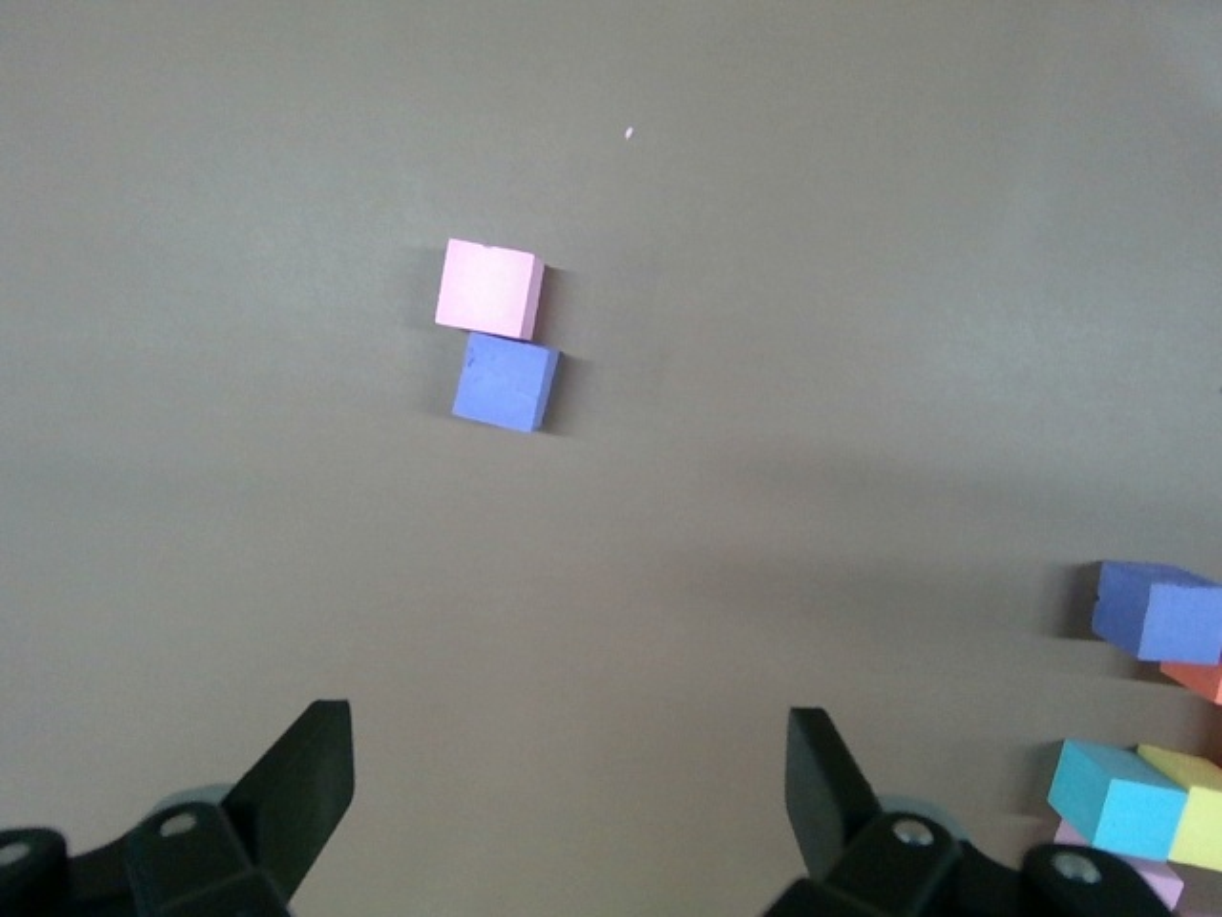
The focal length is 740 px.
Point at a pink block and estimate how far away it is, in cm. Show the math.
Position in the image: (489, 285)
Edges: (441, 280), (536, 298)
Span in the image = √((536 − 441)² + (298 − 280)²) = 97 px
Physical span ≈ 6.8 cm
Depth = focal length × physical span / span in the image = 740 × 6.8 / 97 = 51.9 cm
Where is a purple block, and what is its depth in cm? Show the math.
Position in the image: (506, 377)
Edges: (462, 373), (548, 392)
Span in the image = √((548 − 462)² + (392 − 373)²) = 88 px
Physical span ≈ 6.3 cm
Depth = focal length × physical span / span in the image = 740 × 6.3 / 88 = 53.0 cm
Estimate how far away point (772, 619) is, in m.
0.610
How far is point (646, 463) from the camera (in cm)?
59.5
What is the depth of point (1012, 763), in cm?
62.3
